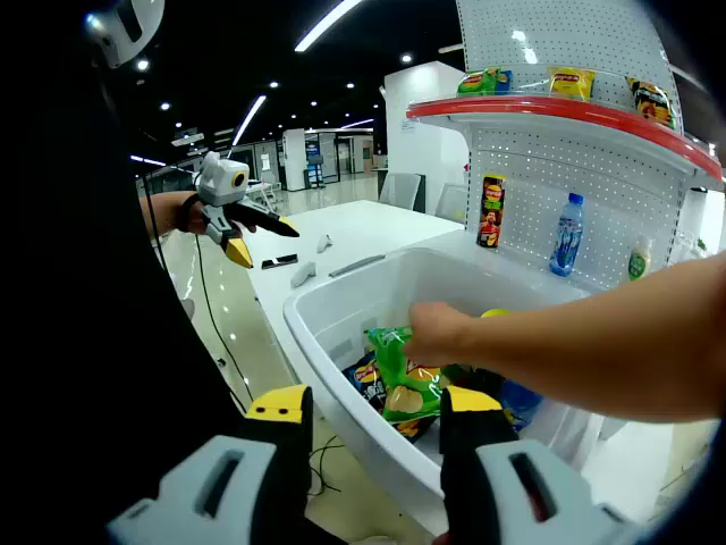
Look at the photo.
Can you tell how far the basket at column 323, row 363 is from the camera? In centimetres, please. 22.8 centimetres
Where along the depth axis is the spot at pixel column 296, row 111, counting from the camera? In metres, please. 4.772 metres
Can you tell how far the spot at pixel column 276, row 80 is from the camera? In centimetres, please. 278.8 centimetres
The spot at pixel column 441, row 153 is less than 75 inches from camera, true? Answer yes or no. No
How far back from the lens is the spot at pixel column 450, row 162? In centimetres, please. 273.9 centimetres
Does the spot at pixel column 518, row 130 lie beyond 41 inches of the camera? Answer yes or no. No
